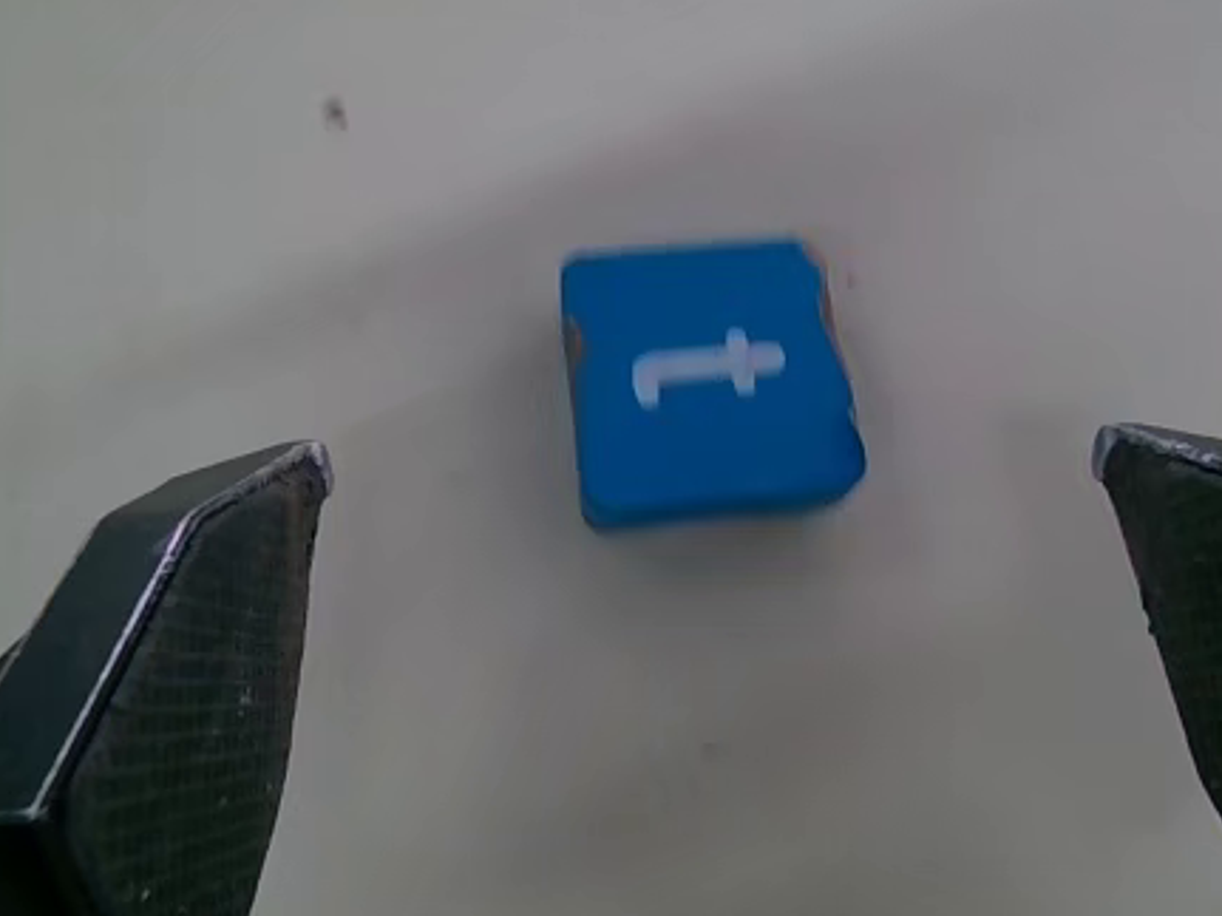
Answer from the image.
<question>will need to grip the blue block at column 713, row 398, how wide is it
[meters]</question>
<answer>0.030 m.</answer>
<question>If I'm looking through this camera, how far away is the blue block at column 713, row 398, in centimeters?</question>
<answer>12.0 cm.</answer>
